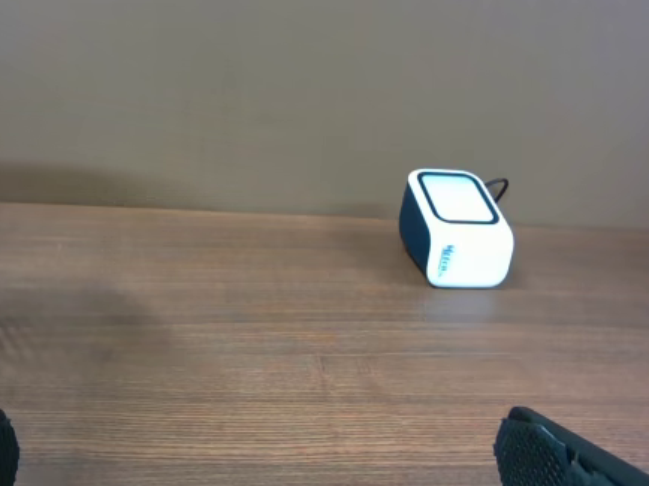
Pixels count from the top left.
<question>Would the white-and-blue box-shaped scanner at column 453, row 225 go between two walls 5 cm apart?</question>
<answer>No</answer>
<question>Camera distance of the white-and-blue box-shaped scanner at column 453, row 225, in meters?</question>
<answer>0.482 m</answer>
